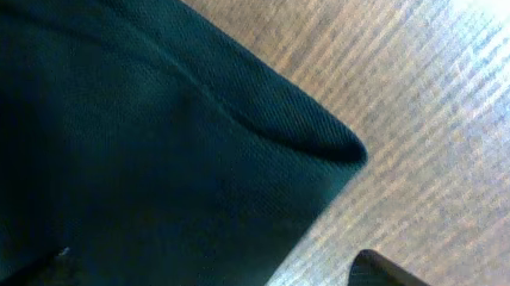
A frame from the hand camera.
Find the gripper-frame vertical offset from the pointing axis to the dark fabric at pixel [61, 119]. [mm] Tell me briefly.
Go 27 mm up.
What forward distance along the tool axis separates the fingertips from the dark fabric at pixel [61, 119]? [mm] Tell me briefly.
It's 29 mm.
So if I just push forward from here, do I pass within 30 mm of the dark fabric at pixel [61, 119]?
no
